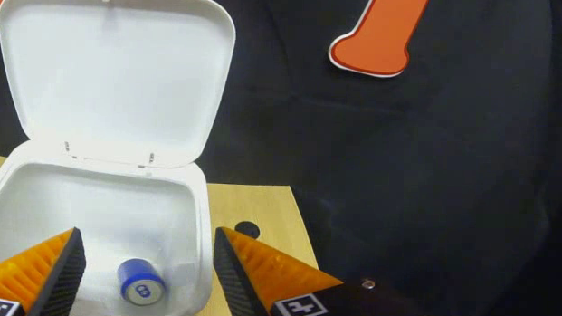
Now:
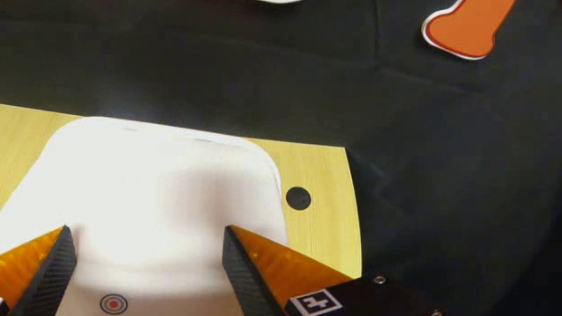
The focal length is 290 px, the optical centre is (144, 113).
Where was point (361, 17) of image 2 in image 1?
[271, 51]
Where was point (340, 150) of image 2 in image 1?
[285, 189]
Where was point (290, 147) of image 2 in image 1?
[235, 188]
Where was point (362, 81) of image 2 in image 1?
[287, 112]
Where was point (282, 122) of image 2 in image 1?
[222, 161]
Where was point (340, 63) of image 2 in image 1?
[262, 96]
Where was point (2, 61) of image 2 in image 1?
out of view
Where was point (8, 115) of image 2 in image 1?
out of view
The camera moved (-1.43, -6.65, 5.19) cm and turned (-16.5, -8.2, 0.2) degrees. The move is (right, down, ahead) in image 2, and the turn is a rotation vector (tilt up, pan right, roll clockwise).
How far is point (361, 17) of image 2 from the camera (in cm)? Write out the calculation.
In image 1: (271, 51)
Lens distortion: too large to triangulate
Depth: about 21.3 cm
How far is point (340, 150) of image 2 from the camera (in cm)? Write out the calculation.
In image 1: (285, 189)
Lens distortion: too large to triangulate
Depth: about 53.1 cm
